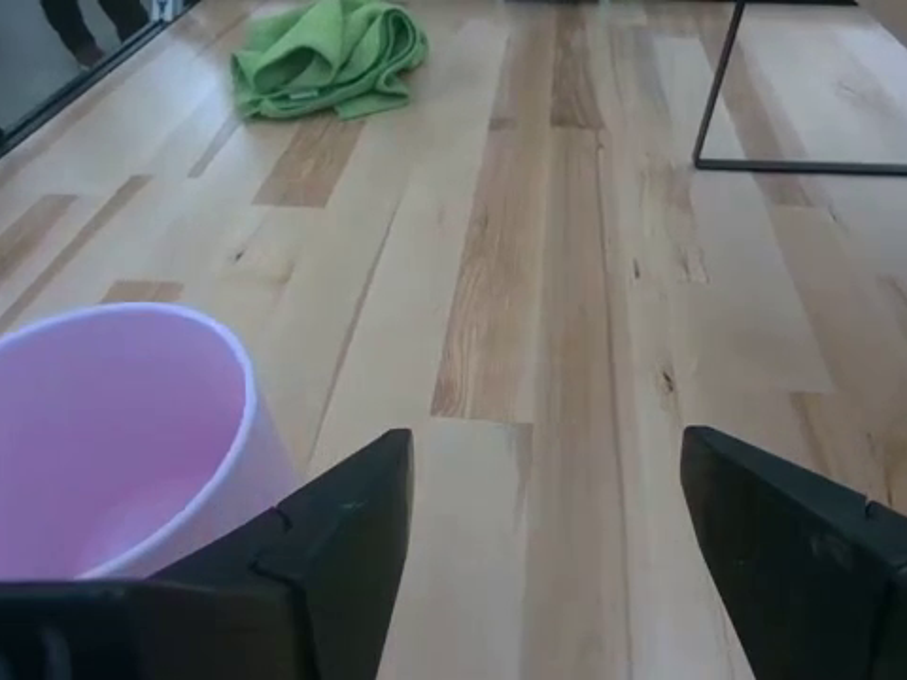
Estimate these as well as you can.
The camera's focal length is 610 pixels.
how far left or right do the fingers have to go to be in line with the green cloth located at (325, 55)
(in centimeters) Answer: 12.5 centimeters left
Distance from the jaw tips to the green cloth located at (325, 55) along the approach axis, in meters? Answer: about 0.374 meters
